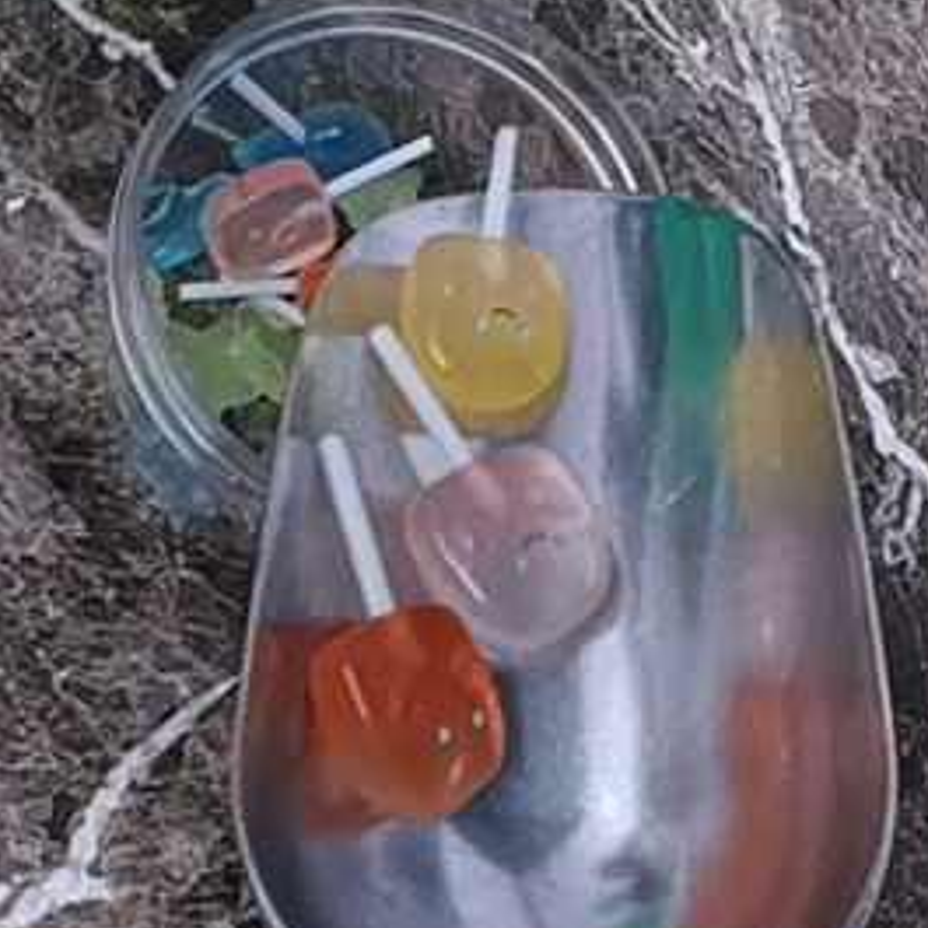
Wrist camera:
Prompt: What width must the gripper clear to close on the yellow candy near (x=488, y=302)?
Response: I'd put it at 2 cm.

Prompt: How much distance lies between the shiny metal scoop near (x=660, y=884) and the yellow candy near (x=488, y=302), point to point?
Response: 6 cm or so.

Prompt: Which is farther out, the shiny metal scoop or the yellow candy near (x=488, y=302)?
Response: The yellow candy is the more distant one.

